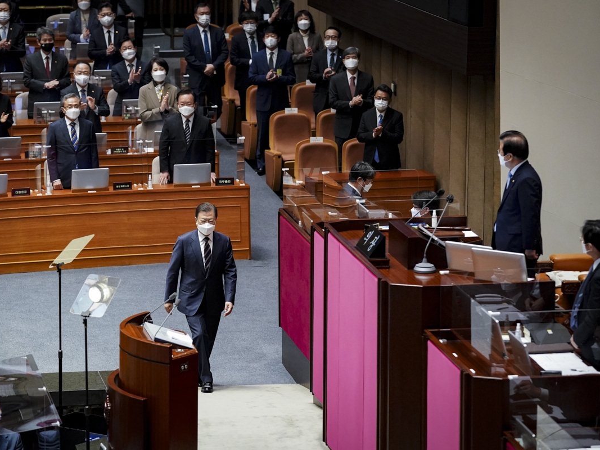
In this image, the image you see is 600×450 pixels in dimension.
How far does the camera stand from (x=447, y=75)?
19683mm

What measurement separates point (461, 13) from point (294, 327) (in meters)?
4.53

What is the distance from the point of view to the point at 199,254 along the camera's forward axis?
1370 centimetres

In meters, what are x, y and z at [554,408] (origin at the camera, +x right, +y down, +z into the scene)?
(1.00, 0.72, 7.79)

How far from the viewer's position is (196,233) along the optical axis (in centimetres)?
1375

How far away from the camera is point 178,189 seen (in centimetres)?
1921

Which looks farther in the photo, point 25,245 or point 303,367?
point 25,245

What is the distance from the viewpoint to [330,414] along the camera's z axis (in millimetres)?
11681

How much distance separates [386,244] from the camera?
11.5m

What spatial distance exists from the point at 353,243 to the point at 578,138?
4.58 meters

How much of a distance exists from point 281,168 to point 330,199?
29.8 feet

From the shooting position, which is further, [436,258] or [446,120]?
[446,120]

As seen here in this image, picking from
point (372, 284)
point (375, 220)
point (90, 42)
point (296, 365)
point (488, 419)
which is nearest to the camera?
point (488, 419)

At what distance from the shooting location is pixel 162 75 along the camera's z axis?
21240 mm

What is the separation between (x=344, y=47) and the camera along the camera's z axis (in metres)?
26.2

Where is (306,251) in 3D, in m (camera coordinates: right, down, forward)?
(0.05, 0.19, 13.79)

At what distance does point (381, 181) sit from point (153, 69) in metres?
6.39

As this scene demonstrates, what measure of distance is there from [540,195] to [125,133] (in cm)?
1139

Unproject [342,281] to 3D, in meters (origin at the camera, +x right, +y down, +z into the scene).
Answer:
(0.24, 0.32, 11.13)

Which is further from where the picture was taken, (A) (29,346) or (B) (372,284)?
(A) (29,346)

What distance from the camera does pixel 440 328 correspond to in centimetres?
937

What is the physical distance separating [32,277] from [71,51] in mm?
8967

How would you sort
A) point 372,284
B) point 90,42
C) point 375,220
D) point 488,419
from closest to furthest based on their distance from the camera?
1. point 488,419
2. point 372,284
3. point 375,220
4. point 90,42
